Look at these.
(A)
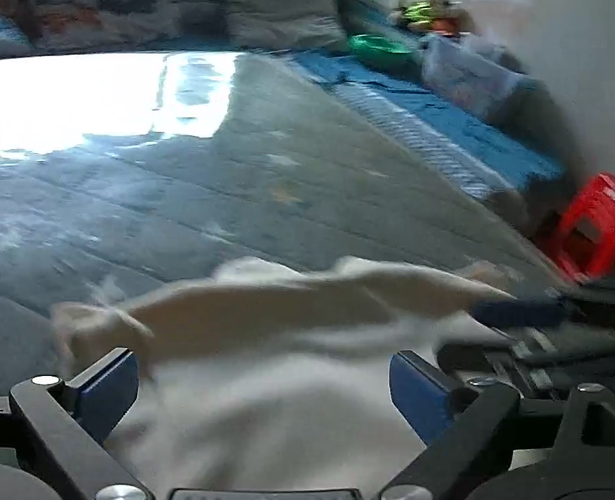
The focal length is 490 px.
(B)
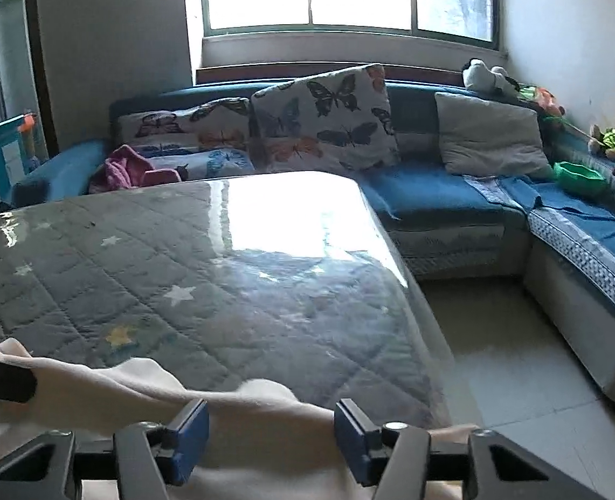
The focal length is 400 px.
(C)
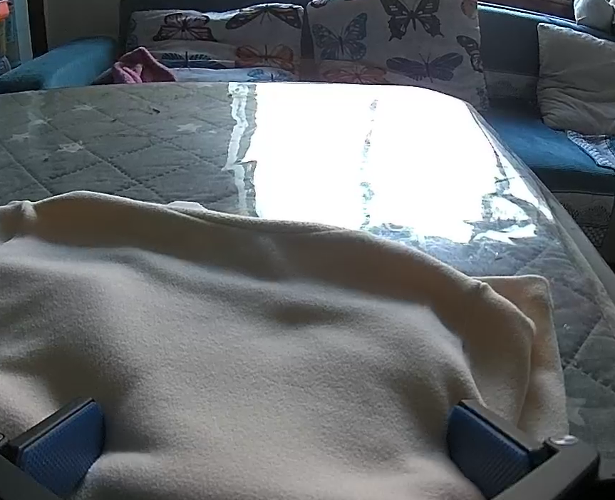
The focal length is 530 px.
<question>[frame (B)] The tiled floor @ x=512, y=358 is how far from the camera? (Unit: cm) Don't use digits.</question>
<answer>one hundred fifteen centimetres</answer>
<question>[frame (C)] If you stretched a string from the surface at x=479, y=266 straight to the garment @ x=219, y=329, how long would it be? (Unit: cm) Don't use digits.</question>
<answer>fourteen centimetres</answer>
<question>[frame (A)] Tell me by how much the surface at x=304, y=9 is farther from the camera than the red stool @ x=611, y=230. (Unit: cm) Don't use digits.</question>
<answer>eighty-one centimetres</answer>
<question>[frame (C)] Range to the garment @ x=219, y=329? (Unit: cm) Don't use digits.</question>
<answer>eighteen centimetres</answer>
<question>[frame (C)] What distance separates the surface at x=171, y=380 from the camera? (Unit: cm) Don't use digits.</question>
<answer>sixteen centimetres</answer>
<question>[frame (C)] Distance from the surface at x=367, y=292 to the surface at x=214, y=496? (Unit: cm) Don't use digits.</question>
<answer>eleven centimetres</answer>
